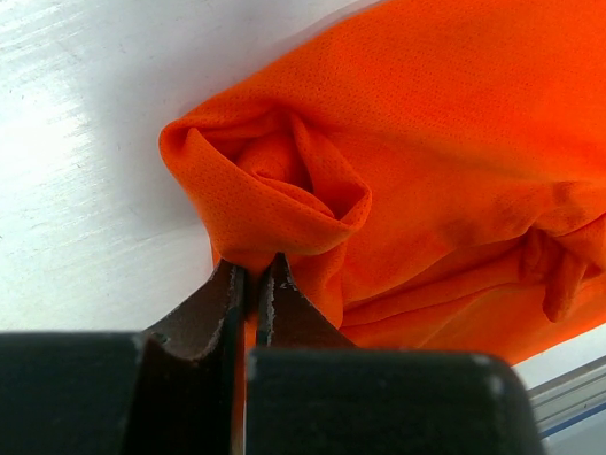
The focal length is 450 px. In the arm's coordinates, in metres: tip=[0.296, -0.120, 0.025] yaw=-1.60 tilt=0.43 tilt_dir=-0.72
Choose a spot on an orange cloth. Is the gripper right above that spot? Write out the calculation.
Orange cloth: at (439, 157)
Going straight down, the gripper lands at: (250, 231)
Error right in the image ≈ 0.067 m
Error up in the image ≈ 0.025 m
Image right, in the arm's axes = (cos(yaw), sin(yaw)) = (cos(-1.60), sin(-1.60)) = (-0.029, -1.000)
Image up, in the arm's axes = (-sin(yaw), cos(yaw)) = (1.000, -0.029)
Move = error right · image right + error up · image up = 0.067 · (-0.029, -1.000) + 0.025 · (1.000, -0.029) = (0.023, -0.068) m
Goal = tip + move = (0.296, -0.120) + (0.023, -0.068) = (0.319, -0.188) m
Distance to move = √(0.023² + (-0.068)²) = 0.072 m
Lined up (within 0.02 m)? 0.072 ≥ 0.02, so no
